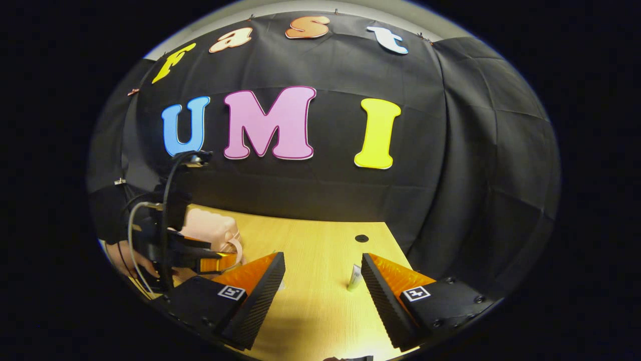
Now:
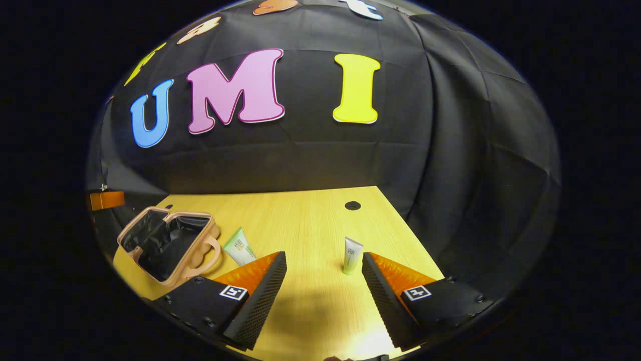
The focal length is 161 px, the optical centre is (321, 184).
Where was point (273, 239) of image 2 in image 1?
[291, 259]
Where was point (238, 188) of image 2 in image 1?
[262, 211]
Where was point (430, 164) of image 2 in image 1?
[435, 203]
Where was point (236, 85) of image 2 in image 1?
[272, 120]
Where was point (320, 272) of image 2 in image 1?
[327, 289]
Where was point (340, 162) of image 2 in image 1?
[355, 199]
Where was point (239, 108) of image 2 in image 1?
[273, 143]
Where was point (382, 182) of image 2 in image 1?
[390, 220]
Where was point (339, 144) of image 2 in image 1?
[357, 184]
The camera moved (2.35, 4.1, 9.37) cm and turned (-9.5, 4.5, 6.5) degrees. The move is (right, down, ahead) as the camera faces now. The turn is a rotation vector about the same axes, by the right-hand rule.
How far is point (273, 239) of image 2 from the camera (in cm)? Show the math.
In image 1: (291, 259)
Lens distortion: too large to triangulate
Depth ≈ 40.4 cm
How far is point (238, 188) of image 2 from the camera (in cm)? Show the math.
In image 1: (262, 211)
Lens distortion: too large to triangulate
Depth ≈ 60.1 cm
